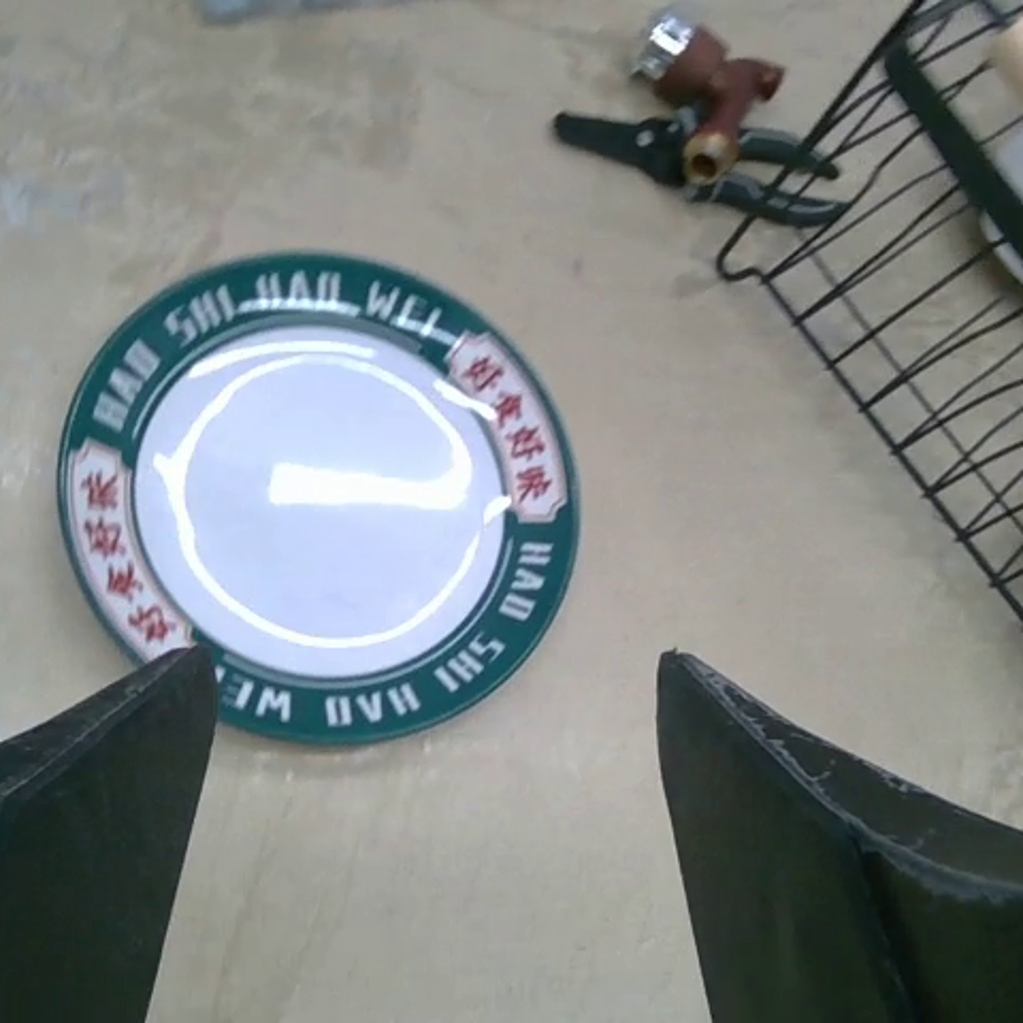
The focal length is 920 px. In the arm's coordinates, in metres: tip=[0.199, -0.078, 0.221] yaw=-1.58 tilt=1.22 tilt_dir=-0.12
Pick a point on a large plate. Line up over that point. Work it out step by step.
Large plate: pixel (320, 523)
Where the gripper would land: (283, 780)
Gap right in the image ≈ 0.005 m
Gap up in the image ≈ 0.098 m
Image right, in the arm's axes = (cos(yaw), sin(yaw)) = (cos(-1.58), sin(-1.58)) = (-0.009, -1.000)
Image up, in the arm's axes = (-sin(yaw), cos(yaw)) = (1.000, -0.009)
Move = gap right · image right + gap up · image up = 0.005 · (-0.009, -1.000) + 0.098 · (1.000, -0.009) = (0.098, -0.006) m
Target = tip + move = (0.199, -0.078) + (0.098, -0.006) = (0.297, -0.084) m
Distance to move = √(0.098² + (-0.006)²) = 0.098 m
Lined up already (within 0.02 m)? 0.098 ≥ 0.02, so no
